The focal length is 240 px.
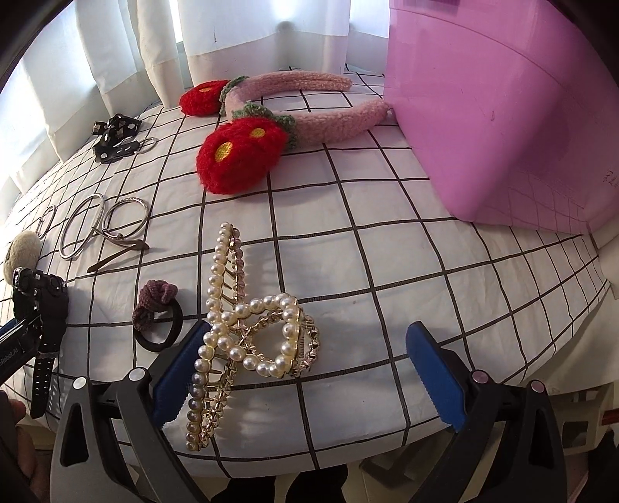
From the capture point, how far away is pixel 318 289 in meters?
0.121

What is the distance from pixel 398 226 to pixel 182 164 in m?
0.174

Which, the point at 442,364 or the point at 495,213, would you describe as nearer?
the point at 442,364

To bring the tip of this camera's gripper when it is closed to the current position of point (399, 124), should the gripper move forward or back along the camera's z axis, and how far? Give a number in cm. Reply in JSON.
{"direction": "forward", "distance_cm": 5.4}

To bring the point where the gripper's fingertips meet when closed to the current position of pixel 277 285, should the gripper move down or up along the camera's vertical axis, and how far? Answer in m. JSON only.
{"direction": "up", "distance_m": 0.025}

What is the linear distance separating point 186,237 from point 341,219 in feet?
0.316

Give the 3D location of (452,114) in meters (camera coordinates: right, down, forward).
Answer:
(0.084, -0.088, 0.102)

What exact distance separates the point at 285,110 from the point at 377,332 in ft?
0.708

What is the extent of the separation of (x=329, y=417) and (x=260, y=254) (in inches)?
3.59

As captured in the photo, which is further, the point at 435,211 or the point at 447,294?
the point at 435,211

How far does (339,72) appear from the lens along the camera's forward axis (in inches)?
9.06

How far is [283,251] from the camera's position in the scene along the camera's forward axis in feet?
0.426

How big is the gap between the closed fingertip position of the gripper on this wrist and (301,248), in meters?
0.045

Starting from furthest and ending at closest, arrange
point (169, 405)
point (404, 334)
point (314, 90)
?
point (314, 90) → point (404, 334) → point (169, 405)

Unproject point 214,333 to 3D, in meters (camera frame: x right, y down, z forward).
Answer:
(-0.036, 0.027, 0.083)

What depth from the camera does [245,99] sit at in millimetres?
194

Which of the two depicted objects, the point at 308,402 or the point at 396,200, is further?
the point at 396,200

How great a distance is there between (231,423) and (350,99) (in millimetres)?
299

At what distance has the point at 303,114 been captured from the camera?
0.148m

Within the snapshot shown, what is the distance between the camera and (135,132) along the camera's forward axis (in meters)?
0.196

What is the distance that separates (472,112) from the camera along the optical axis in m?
0.084

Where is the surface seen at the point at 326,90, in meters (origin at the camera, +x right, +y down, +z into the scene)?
(0.018, -0.203, 0.227)

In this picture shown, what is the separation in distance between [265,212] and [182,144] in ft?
0.429

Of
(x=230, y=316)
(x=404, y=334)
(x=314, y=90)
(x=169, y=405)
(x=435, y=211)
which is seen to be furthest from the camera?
(x=314, y=90)

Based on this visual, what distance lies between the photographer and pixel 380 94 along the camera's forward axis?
0.229 metres

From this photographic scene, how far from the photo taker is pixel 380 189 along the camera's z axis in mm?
153

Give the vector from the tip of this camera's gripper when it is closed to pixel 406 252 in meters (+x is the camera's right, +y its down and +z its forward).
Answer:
(0.054, -0.043, 0.002)
